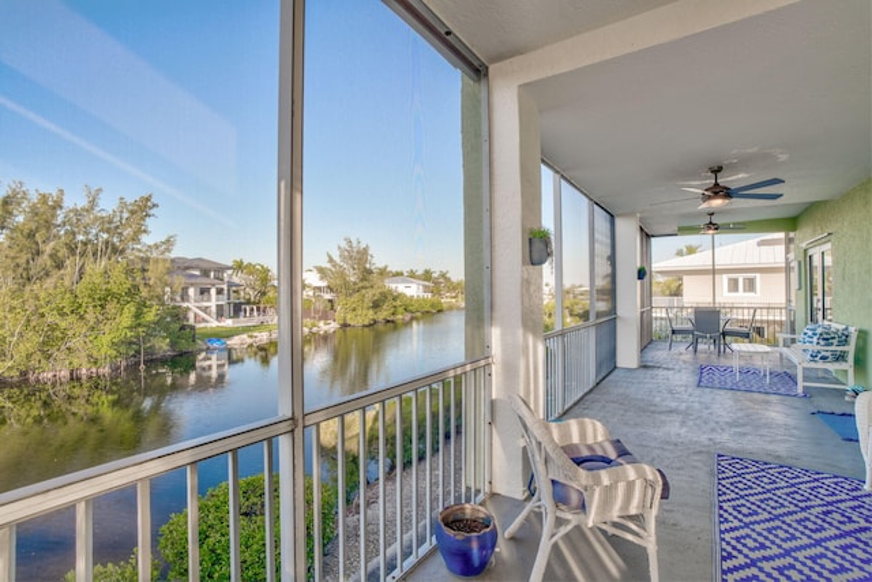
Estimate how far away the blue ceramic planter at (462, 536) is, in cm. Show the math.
Opposite edges: (466, 503), (466, 577)
Real size ≈ 31.8 cm
Apparent size = 577 − 503 = 74 px
Focal length ≈ 420 px
Distance from the camera = focal length × real size / apparent size = 420 × 31.8 / 74 = 180.5 cm
